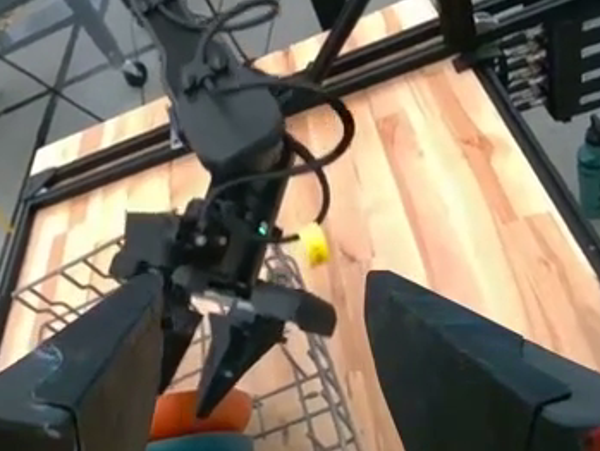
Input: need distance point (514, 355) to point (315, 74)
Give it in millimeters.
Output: Roughly 785 mm.
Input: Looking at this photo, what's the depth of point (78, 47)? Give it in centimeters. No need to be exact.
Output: 301 cm, roughly.
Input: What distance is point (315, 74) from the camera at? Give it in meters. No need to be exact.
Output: Depth: 0.83 m.
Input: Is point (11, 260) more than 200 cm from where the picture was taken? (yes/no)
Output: No.
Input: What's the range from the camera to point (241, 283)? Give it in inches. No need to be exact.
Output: Around 15 in.
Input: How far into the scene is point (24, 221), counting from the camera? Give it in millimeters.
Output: Roughly 867 mm from the viewpoint.
